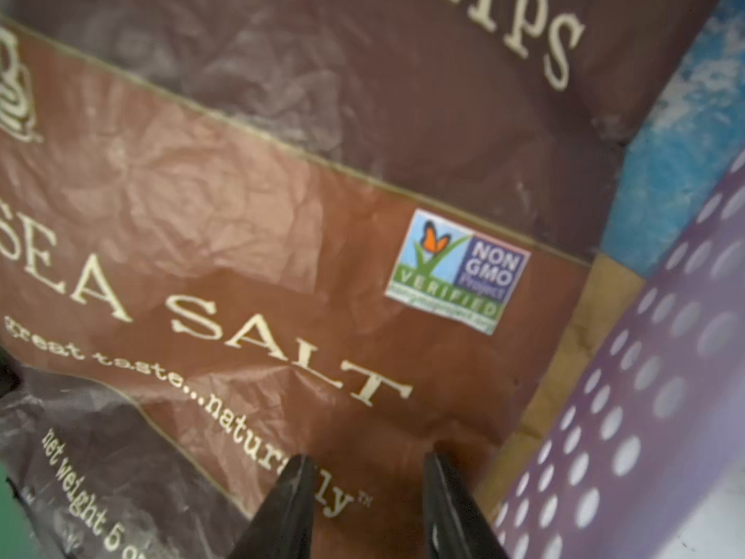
Query: Euclidean distance, fingertips → the bag at (x=367, y=456), in cm? Leave out the unit.
Result: 0.7
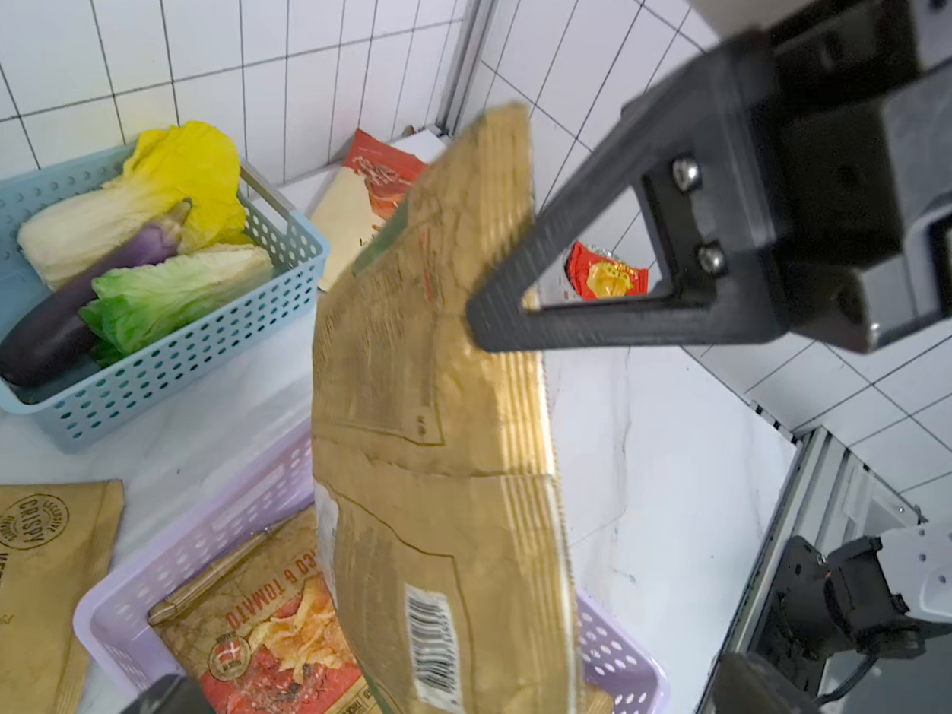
Query: Euclidean distance, fingertips → the blue basket at (x=182, y=369), in cm? Leave out the unit.
Result: 43.0
